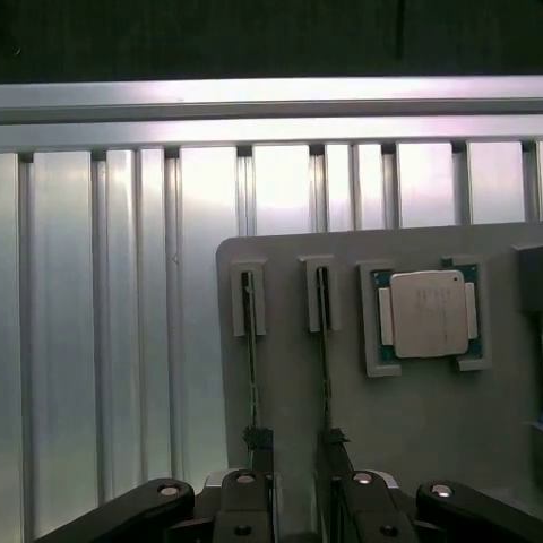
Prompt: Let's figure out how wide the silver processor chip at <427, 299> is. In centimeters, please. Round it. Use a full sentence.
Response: Side to side, the width of the silver processor chip at <427, 299> is about 4 centimetres.

